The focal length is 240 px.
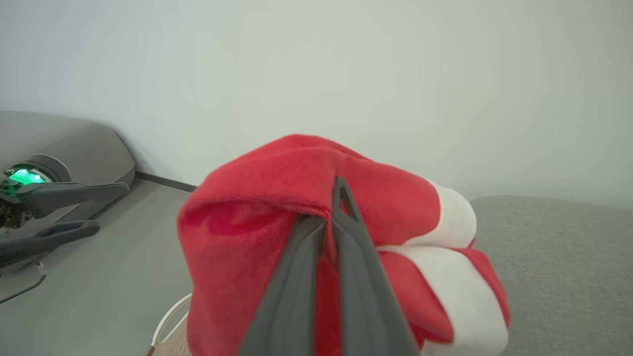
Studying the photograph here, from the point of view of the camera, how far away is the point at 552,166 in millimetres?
399

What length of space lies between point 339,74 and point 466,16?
21.1 cm

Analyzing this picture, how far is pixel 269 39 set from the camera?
0.481m

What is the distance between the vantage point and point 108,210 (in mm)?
946

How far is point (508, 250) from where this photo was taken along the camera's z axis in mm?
282

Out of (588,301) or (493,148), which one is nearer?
(588,301)

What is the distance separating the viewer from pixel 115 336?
0.564 meters

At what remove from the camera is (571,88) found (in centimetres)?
33.0

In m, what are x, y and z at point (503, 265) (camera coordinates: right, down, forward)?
(0.211, 0.101, 0.270)

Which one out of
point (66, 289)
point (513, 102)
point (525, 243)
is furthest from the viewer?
point (66, 289)

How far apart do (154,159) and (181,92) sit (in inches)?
15.81

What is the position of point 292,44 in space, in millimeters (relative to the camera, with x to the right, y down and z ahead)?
(-45, -251, 467)

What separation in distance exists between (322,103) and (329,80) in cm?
5.2

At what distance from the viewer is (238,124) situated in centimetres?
66.0

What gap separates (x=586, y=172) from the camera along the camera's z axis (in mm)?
380

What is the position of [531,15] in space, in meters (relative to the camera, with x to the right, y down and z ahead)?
(0.281, -0.210, 0.305)

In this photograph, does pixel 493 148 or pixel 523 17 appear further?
pixel 493 148

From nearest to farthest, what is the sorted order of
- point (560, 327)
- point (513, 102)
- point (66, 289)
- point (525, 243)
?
point (560, 327) → point (525, 243) → point (513, 102) → point (66, 289)

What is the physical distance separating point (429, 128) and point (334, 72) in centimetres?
20.6

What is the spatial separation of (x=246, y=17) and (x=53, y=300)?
36.13 inches

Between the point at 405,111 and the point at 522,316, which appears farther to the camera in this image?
the point at 405,111

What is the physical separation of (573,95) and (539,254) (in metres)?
0.244

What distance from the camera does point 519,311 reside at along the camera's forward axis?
225 mm
